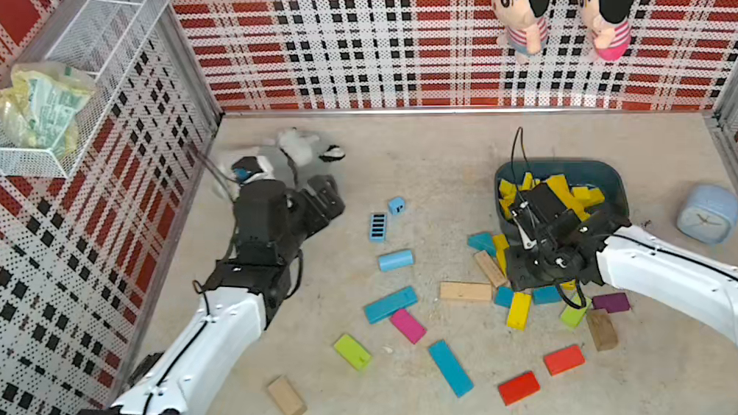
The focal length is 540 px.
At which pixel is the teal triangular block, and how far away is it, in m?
(483, 240), 0.996 m
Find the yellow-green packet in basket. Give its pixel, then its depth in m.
(41, 104), 0.637 m
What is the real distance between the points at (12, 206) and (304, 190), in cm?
36.9
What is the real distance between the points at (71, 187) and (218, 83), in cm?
45.6
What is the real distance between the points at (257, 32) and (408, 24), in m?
0.313
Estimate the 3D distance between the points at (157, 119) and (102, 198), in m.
0.215
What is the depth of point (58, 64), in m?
0.663
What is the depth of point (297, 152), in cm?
105.5
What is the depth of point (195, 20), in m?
1.080
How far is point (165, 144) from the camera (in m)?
1.100
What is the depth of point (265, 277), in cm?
62.4
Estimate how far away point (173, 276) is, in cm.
98.4
